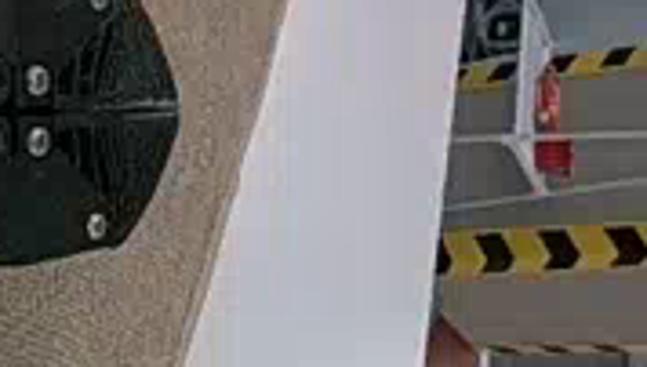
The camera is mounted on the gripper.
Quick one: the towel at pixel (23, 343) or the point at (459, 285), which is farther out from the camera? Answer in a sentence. Out of the point at (459, 285) and the towel at pixel (23, 343), the one further from the camera is the point at (459, 285).
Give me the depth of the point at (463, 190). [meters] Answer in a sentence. From the look of it, the point at (463, 190) is 2.36 metres from the camera.
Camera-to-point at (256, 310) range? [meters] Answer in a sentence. Looking through the camera, the point at (256, 310) is about 0.33 metres away.
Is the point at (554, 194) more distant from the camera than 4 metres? no
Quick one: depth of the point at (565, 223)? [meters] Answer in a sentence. The point at (565, 223) has a depth from the camera of 2.16 metres.
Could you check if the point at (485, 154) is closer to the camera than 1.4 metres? no
